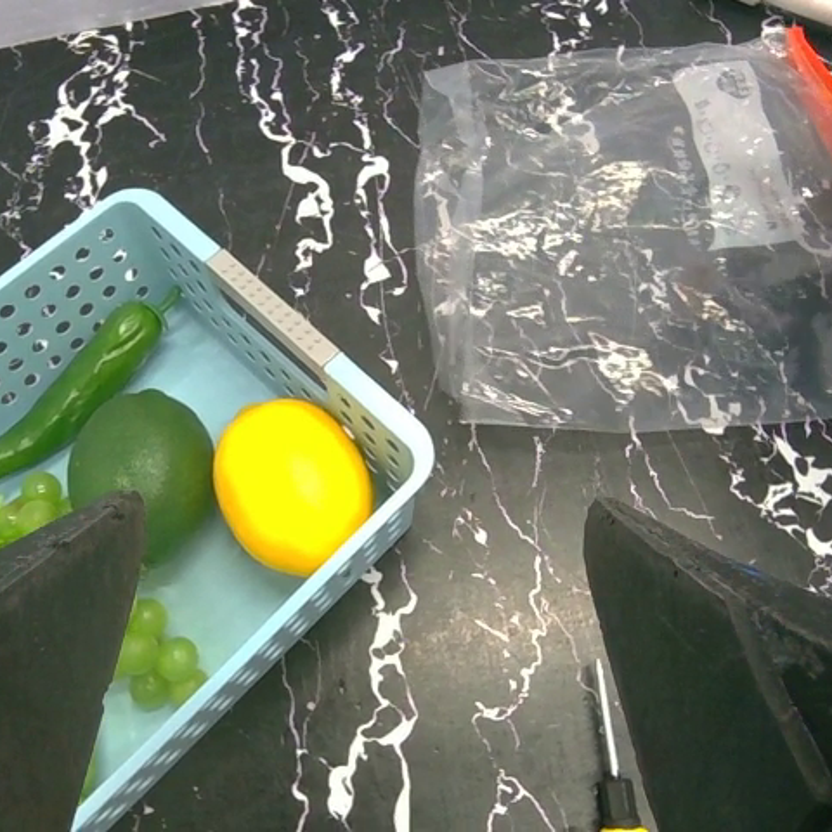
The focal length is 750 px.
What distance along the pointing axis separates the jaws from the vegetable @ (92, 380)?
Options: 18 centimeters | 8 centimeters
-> 18 centimeters
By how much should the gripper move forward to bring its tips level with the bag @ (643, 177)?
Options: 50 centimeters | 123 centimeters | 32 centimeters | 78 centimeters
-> 32 centimeters
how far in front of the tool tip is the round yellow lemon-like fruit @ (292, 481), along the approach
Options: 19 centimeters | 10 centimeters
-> 10 centimeters
